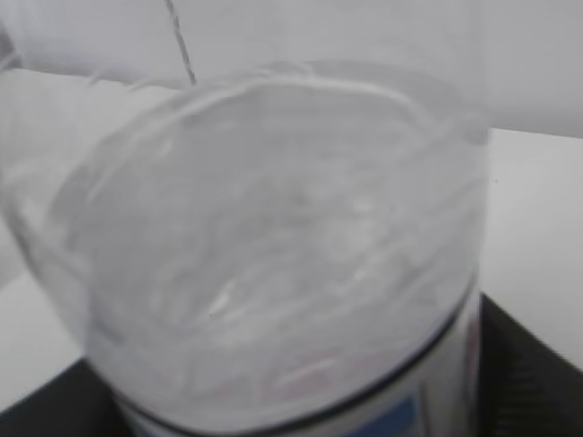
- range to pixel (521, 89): 0.32 meters
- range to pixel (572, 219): 0.25 meters
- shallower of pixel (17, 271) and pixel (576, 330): pixel (576, 330)
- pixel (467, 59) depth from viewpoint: 0.33 meters
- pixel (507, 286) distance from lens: 0.23 meters
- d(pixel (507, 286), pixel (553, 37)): 0.15 meters
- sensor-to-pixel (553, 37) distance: 0.29 meters
